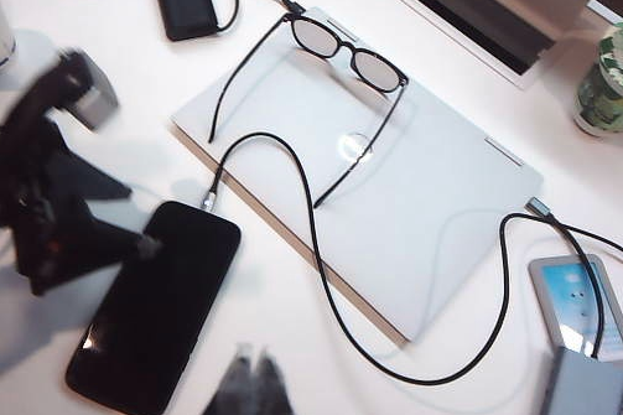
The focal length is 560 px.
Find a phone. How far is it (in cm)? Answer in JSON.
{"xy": [129, 361], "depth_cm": 43.0}
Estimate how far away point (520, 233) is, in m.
0.516
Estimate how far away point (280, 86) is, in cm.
56.0
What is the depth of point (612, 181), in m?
0.549
